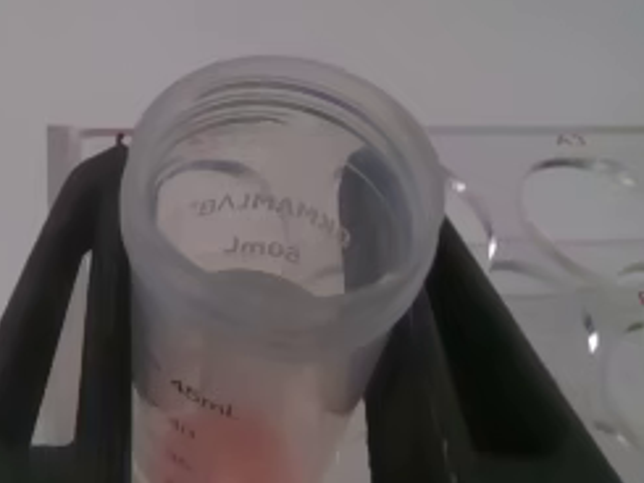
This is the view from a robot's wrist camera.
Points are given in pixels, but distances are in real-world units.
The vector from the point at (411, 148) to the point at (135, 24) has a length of 176 millimeters.
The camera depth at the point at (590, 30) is 316 millimeters.
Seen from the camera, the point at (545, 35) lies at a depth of 307 millimeters.
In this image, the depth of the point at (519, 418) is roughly 91 millimeters.
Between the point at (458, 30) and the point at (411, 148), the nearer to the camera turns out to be the point at (411, 148).
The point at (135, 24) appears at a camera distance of 261 millimeters.
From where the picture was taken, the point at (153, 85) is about 247 millimeters away.
